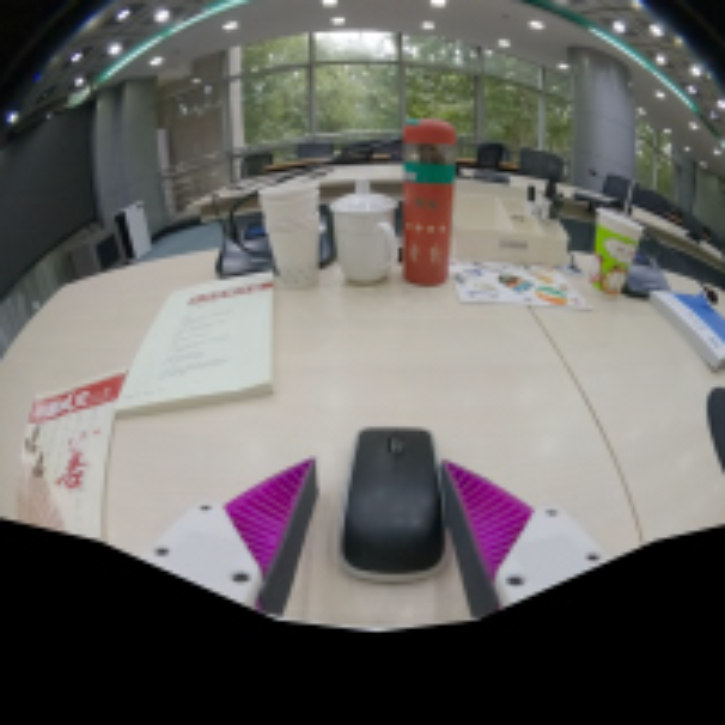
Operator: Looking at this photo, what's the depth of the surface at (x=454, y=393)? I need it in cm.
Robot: Roughly 26.1 cm.
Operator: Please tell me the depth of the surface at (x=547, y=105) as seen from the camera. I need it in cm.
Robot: Estimated at 335.5 cm.
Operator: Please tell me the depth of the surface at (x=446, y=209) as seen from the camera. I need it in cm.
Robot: It's 34.9 cm away.
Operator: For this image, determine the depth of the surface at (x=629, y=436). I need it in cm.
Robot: It's roughly 19.8 cm from the lens.
